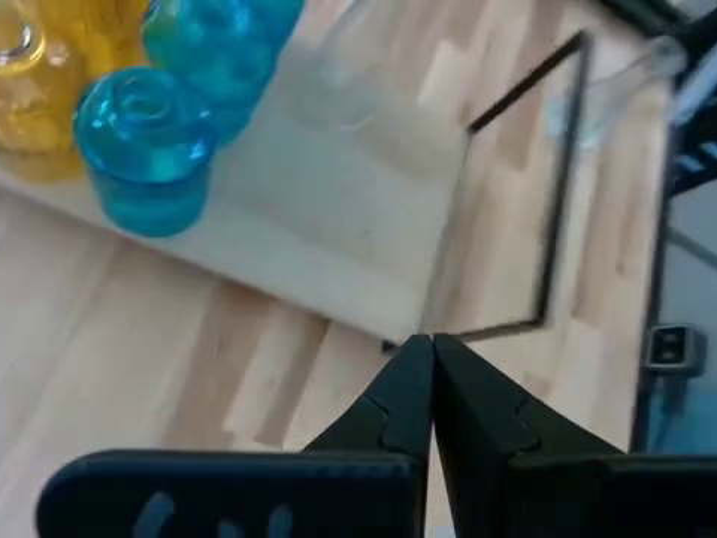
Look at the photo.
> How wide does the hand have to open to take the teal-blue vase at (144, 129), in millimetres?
62 millimetres
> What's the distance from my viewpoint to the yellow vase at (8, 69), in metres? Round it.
0.21 metres
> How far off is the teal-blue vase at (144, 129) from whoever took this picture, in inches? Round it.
9 inches
